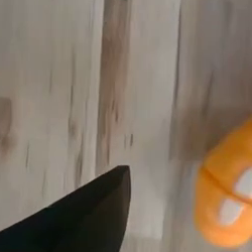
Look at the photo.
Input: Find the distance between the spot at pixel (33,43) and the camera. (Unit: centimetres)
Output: 20.9 cm
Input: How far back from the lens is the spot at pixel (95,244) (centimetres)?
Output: 8.1 cm
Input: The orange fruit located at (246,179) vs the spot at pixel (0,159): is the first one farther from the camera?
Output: no
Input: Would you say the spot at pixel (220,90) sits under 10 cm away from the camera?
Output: no
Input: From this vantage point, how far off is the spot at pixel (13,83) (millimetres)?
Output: 217 mm
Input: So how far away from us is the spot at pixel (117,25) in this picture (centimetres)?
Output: 18.7 cm
